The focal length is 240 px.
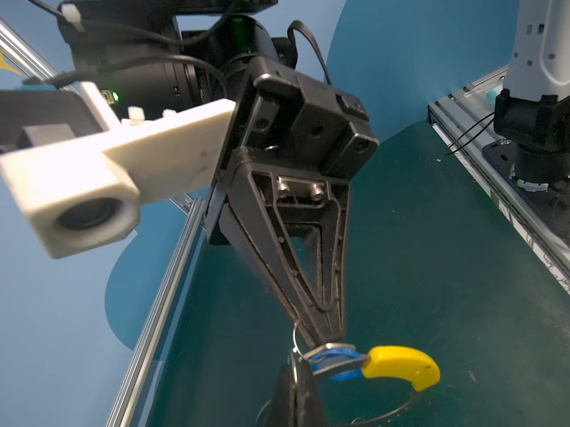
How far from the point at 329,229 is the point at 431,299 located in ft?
0.97

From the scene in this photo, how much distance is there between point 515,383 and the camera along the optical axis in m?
0.23

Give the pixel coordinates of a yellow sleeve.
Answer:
[403,365]

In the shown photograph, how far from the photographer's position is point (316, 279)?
11.7 cm

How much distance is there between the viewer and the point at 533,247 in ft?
1.00

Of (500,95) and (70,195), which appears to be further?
(500,95)

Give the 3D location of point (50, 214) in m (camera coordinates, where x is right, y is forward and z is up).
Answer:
(-0.066, 0.070, 0.000)

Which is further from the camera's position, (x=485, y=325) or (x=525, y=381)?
(x=485, y=325)

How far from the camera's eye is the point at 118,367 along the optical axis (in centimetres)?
46.9

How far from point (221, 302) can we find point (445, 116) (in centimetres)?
63.4

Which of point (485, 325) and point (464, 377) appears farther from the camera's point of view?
point (485, 325)

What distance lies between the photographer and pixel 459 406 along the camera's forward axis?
24.4 centimetres

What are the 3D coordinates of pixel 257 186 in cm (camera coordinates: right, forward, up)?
(-1.2, 10.7, 1.0)

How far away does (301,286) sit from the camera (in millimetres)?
105

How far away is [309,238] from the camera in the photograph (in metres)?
0.13

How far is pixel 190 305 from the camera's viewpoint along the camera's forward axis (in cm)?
61.2

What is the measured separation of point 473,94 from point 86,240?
2.275 ft

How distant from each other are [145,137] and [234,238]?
55mm
